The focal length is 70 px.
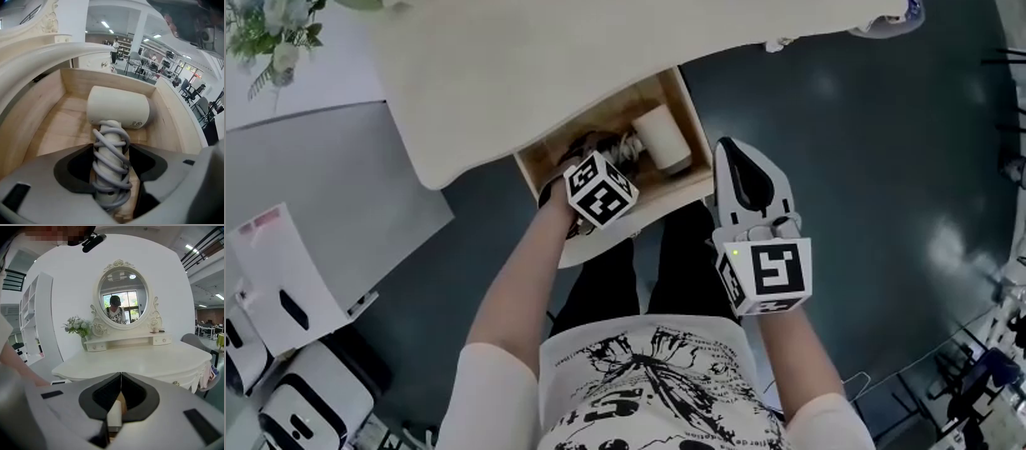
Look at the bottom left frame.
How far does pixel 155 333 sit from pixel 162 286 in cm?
48.1

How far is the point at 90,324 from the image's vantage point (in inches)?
22.63

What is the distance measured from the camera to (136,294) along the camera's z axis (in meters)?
0.53

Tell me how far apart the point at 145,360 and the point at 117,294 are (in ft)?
1.98

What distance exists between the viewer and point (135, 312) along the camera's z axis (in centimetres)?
56.2

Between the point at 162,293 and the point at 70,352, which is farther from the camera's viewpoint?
the point at 70,352

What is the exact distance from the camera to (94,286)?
0.53 m

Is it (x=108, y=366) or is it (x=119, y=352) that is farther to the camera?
(x=119, y=352)

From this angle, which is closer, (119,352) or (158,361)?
(158,361)

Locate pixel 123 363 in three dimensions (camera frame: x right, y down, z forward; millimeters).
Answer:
(62, 134, 333)

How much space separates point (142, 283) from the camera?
47.9 centimetres

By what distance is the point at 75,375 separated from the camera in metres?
0.30

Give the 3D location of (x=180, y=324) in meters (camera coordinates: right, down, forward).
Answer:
(0.718, -0.151, 0.478)

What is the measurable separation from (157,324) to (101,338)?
52.0cm

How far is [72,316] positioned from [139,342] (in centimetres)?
74.4

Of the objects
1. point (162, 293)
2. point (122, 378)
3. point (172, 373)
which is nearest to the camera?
point (122, 378)

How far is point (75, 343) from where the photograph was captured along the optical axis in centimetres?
73.1

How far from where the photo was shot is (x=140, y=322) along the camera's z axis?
1.756ft

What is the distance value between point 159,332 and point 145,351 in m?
0.25

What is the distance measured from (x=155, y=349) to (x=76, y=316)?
776 millimetres

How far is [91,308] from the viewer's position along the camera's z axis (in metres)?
0.59

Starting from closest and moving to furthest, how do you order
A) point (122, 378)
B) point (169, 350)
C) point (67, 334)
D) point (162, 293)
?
point (122, 378), point (169, 350), point (162, 293), point (67, 334)

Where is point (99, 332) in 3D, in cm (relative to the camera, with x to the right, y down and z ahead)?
(-12.1, -5.1, 62.0)
